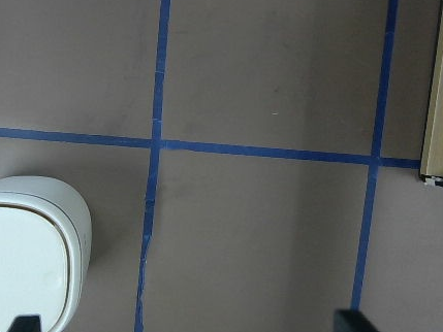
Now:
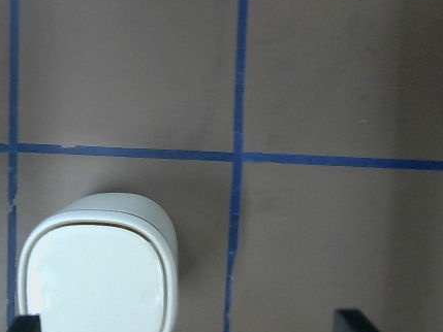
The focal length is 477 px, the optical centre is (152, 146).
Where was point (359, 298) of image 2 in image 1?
[265, 282]
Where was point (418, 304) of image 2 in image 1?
[319, 289]
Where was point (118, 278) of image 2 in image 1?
[21, 260]
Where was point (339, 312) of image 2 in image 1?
on the gripper
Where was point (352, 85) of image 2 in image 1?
[266, 78]
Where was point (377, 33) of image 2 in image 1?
[291, 29]
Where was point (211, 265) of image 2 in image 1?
[125, 249]
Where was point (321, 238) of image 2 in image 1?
[232, 225]
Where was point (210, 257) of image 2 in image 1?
[125, 241]
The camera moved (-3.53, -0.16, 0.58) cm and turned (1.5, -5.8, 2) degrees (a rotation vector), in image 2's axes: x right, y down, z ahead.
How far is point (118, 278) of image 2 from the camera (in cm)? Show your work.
Match in image 1: (21, 260)
Lens distortion: small
With the camera's turn undone = (21, 260) rotated by (-1.5, 5.8, -2) degrees = (75, 274)
Parallax in x = 75 − 118 = -43 px
Pixels from centre = 75 − 152 = -77 px
Depth = (focal length × move right − pixels from centre × move ahead) / parallax = (477 × (-3.53) − (-77) × 0.58) / (-43) = (-1683.81 − (-44.66)) / (-43) = -1639.15 / (-43) = 38.1 cm
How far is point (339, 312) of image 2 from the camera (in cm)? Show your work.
Match in image 1: it moves with the camera, so can't triangulate
Depth ≈ 14.4 cm
